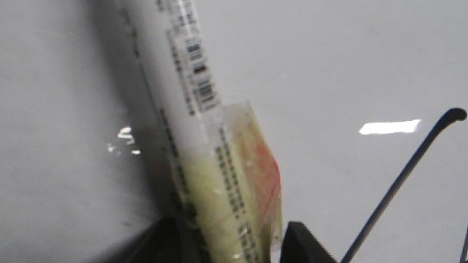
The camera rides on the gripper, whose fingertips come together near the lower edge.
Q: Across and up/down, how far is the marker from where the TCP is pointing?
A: 1 millimetre to the left and 25 millimetres up
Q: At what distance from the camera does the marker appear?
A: ~104 millimetres
